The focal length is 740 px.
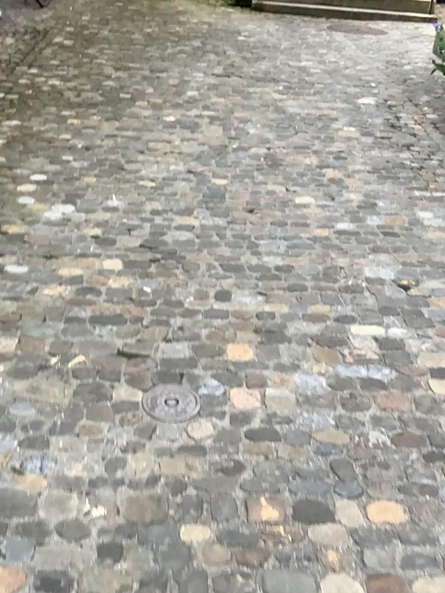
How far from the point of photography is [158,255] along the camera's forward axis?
3300 mm

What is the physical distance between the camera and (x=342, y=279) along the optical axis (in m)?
3.24

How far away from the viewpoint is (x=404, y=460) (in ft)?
7.44

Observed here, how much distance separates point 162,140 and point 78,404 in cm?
263

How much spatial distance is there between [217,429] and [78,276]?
1.08 metres

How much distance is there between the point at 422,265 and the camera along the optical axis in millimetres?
3411

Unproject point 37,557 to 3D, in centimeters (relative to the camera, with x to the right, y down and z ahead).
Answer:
(-46, 64, 188)

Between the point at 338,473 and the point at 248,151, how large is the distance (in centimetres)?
278

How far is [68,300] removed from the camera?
292cm

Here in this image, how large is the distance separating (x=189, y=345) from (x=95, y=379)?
387 mm

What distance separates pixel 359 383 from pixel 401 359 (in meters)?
0.24

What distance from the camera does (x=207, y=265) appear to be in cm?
325

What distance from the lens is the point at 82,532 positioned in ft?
6.41

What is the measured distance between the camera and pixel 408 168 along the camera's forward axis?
14.8 feet

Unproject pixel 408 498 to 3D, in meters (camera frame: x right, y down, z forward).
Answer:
(0.51, 0.56, 2.14)

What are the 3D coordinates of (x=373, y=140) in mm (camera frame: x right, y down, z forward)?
(1009, -1039, 4941)

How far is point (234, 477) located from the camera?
2163 millimetres

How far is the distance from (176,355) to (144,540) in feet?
2.69
